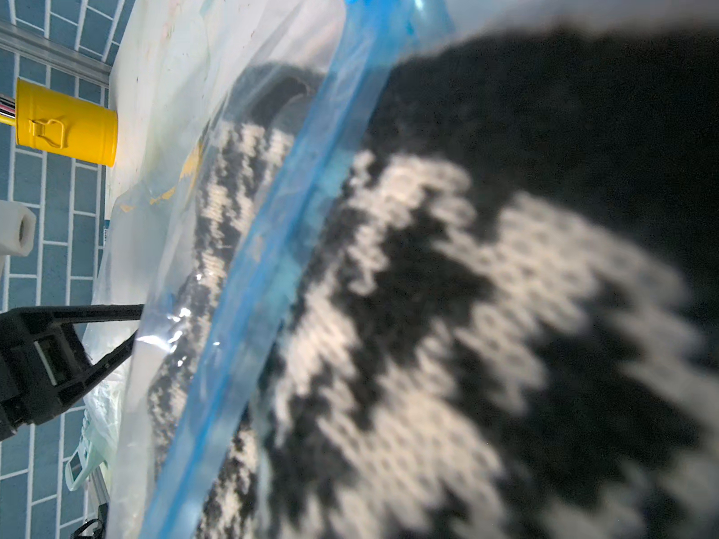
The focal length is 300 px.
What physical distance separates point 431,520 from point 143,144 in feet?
1.537

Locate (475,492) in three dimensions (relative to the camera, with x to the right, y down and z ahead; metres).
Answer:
(0.022, 0.040, 0.057)

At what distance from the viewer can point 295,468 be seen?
7.3 centimetres

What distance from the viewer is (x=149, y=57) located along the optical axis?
36.4cm

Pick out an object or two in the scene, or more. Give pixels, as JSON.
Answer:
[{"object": "scarf", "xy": [454, 303]}]

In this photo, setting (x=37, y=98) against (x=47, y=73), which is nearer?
(x=37, y=98)

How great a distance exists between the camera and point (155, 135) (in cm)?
33.7

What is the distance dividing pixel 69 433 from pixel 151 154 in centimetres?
58.9

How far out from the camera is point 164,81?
1.044ft

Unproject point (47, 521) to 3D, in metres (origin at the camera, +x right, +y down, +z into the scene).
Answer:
(-0.602, 0.451, 0.549)

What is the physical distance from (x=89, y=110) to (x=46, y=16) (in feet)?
0.621

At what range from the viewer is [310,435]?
0.073 meters

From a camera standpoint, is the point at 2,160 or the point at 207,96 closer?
the point at 207,96

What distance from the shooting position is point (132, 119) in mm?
426

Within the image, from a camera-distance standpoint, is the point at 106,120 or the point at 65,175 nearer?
the point at 106,120

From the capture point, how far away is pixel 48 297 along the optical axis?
55.7 centimetres

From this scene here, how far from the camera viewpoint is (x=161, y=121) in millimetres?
321

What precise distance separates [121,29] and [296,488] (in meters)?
0.752
